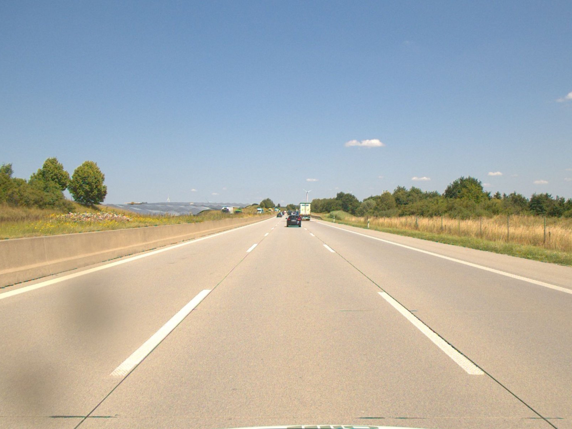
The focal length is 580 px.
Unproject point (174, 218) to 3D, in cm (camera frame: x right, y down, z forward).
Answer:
(-670, 23, 3501)

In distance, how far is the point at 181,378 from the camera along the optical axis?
5.48 m

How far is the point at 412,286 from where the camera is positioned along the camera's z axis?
12.5 m

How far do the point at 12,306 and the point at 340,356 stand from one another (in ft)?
19.7

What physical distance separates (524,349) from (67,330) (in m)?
5.72

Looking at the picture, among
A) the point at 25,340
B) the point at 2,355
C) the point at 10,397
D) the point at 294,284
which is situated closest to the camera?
the point at 10,397

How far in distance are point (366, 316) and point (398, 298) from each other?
6.83 feet

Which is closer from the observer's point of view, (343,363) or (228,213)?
(343,363)

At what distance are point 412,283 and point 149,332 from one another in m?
7.16

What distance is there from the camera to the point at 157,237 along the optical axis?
86.0 ft

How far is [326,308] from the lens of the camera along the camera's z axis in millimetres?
9488

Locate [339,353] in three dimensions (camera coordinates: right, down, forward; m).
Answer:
(0.59, 1.47, 6.41)

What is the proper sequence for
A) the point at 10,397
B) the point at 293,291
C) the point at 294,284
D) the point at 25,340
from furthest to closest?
the point at 294,284 > the point at 293,291 > the point at 25,340 > the point at 10,397

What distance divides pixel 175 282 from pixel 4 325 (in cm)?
535

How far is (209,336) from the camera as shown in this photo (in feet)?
24.3

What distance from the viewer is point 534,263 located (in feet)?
60.5

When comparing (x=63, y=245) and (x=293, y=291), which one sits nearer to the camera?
(x=293, y=291)

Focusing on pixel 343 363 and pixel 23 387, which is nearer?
pixel 23 387

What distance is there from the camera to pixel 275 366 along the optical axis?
588cm

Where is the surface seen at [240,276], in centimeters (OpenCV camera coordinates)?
(-113, 146, 1425)

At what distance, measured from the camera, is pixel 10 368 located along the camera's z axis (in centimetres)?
579

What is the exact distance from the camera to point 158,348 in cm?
666

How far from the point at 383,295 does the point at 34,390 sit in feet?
23.4
